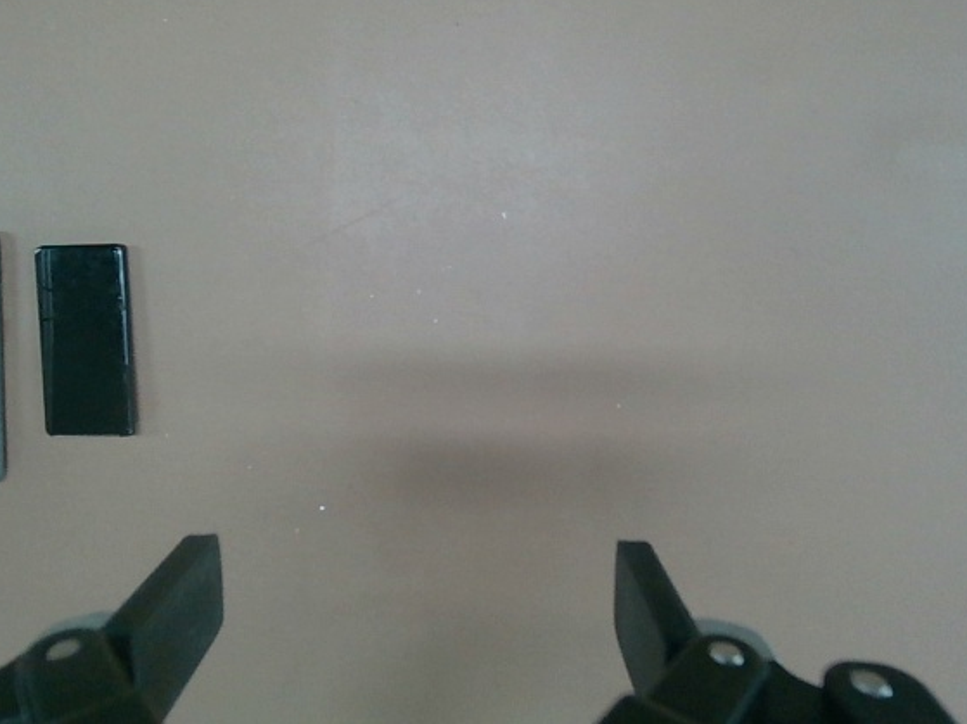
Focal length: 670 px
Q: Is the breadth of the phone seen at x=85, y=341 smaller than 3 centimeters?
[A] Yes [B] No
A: B
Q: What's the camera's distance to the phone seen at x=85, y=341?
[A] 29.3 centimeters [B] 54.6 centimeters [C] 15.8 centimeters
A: B
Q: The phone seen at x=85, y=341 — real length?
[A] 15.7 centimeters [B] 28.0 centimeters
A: A
